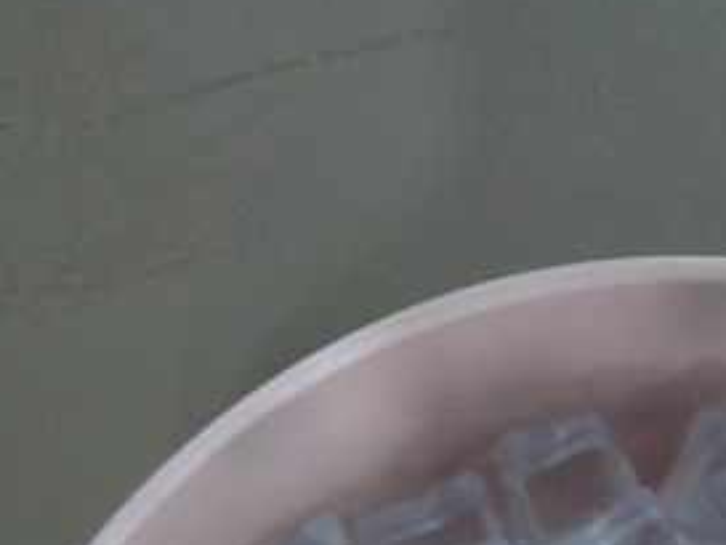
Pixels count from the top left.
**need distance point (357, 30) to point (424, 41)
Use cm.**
1.6 cm

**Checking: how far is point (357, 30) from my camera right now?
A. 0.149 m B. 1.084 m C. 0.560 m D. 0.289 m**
D

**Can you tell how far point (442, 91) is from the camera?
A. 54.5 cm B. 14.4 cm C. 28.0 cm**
C

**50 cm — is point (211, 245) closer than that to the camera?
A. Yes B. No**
A

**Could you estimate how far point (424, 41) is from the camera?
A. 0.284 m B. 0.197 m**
A

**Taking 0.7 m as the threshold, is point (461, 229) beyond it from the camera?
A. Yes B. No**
B

